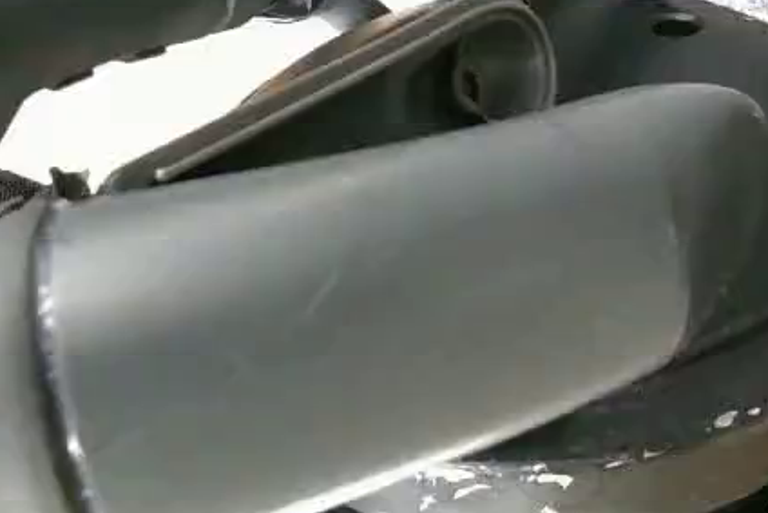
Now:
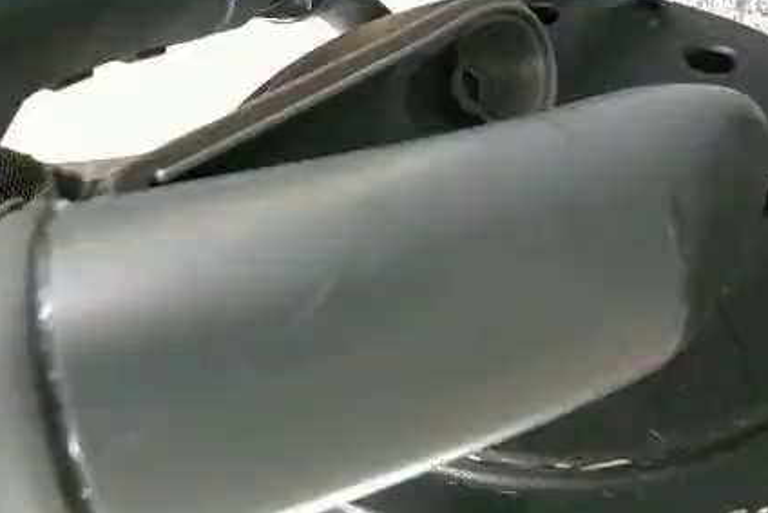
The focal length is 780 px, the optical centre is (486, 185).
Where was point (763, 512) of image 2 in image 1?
[754, 412]
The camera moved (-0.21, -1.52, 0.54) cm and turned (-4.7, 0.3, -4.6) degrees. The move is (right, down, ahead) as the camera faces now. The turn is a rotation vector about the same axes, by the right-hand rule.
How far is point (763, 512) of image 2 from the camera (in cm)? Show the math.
Match in image 1: (754, 412)
Lens distortion: small
Without the rotation = (754, 412) rotated by (4.7, -0.3, 4.6) degrees = (728, 364)
Parallax in y = 364 - 512 = -148 px
Pixels from centre = 364 - 185 = 179 px
Depth = (focal length * move down - pixels from centre * move ahead) / parallax = (780 * (-1.52) - 179 * 0.54) / (-148) = (-1185.6 - 96.66) / (-148) = -1282.26 / (-148) = 8.7 cm
